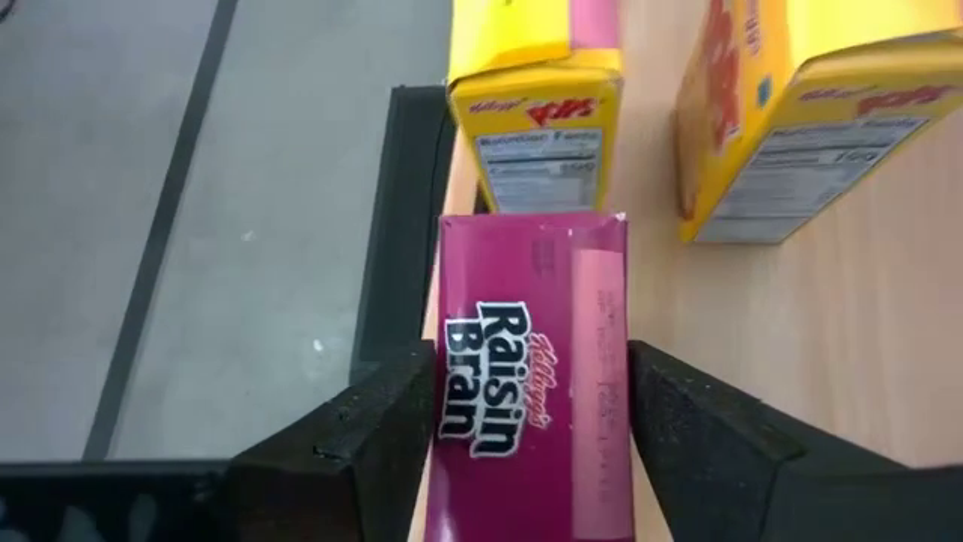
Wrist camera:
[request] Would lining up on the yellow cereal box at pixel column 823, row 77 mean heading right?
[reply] Yes
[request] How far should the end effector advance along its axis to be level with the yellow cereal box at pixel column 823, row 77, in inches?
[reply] About 0.7 in
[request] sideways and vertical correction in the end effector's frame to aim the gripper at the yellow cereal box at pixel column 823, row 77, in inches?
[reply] Right 2.5 in, up 2.4 in
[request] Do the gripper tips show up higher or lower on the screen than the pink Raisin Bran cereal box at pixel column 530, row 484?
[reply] Higher
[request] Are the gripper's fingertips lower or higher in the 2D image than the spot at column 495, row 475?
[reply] Higher
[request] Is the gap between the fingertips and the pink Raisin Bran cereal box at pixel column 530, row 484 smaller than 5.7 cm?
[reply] Yes
